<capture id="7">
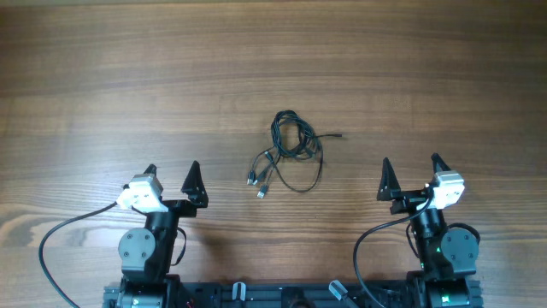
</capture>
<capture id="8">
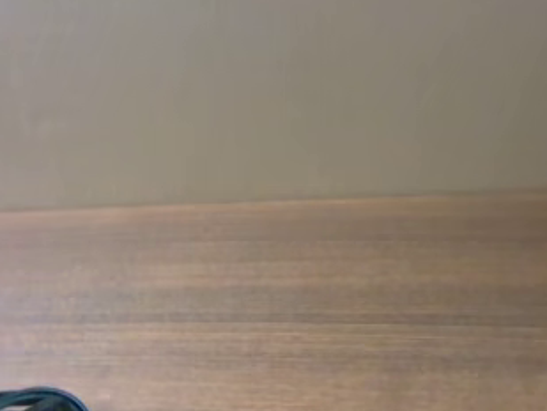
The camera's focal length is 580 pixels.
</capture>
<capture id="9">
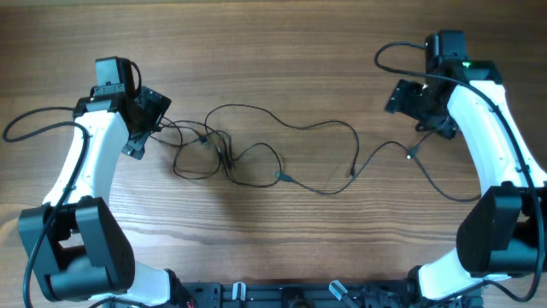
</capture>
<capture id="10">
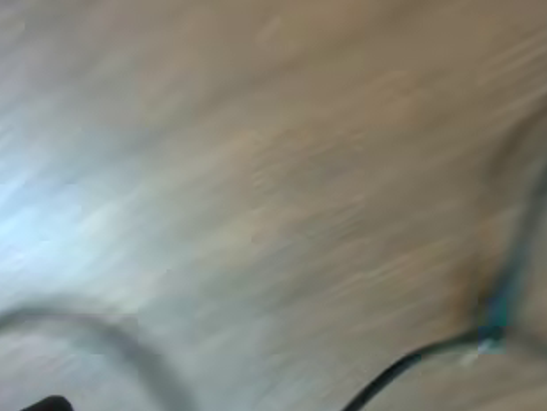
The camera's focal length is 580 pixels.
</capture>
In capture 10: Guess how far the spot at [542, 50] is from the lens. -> 17.8 cm.
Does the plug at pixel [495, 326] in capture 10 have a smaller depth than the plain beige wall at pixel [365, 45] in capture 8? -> Yes.
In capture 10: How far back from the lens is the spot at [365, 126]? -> 19.4 cm.
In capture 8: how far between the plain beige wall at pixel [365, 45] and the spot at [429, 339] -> 30.9 cm.
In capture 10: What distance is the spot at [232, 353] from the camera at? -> 22.1 cm.
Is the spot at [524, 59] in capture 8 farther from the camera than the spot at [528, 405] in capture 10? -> Yes.
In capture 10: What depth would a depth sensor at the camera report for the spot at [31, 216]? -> 22.4 cm.
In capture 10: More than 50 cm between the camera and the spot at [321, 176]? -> No.
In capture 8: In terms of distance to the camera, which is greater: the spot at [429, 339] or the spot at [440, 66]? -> The spot at [440, 66].
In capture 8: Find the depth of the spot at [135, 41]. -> 62.6 cm.
